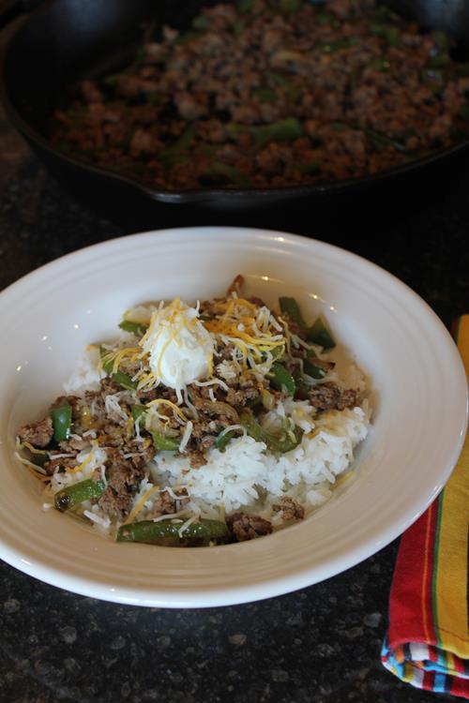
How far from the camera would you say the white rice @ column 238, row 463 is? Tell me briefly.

Roughly 58.5 cm from the viewpoint.

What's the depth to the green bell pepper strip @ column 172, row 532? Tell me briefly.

About 56.8 cm.

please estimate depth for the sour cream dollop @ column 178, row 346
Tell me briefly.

58.7 cm from the camera.

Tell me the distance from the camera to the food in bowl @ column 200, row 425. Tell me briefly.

That's 58.6 cm.

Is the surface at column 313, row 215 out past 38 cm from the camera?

yes

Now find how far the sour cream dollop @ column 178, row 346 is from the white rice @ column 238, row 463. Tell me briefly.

My estimate is 6.3 cm.

